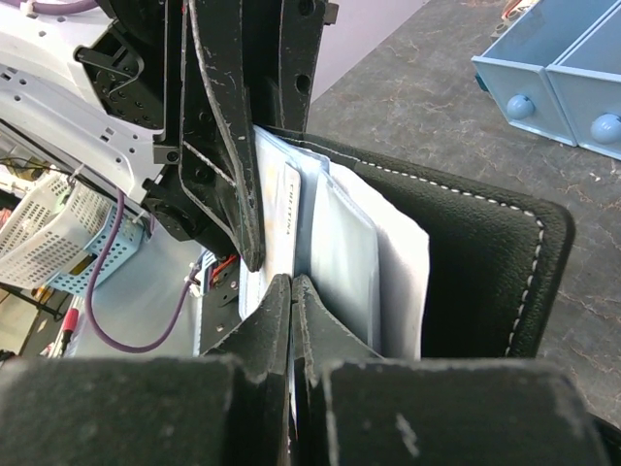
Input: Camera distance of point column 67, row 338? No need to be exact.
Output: It's about 31 inches away.
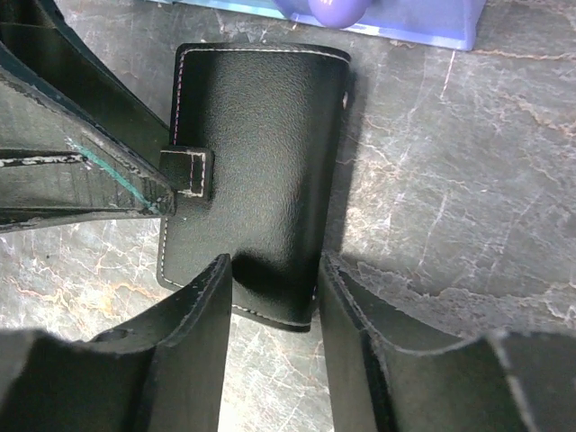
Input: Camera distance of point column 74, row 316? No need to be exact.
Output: It's about 9 inches away.
